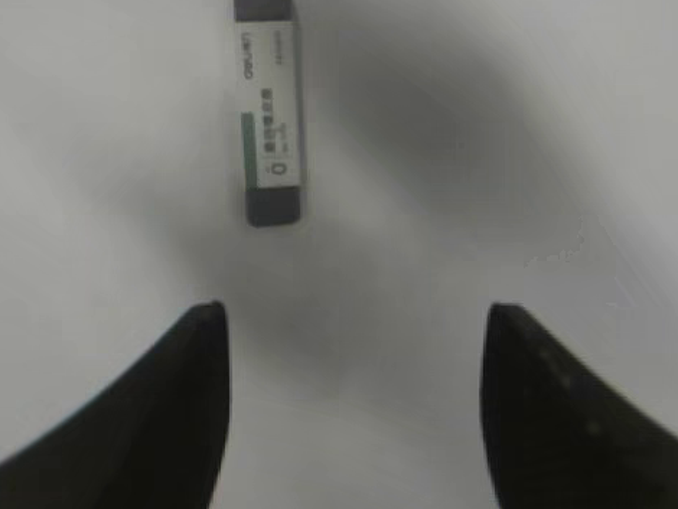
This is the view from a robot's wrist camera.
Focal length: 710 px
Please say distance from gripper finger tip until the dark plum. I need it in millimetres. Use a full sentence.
This image doesn't seem to have a dark plum in it.
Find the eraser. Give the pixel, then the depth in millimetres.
[266, 104], 202 millimeters
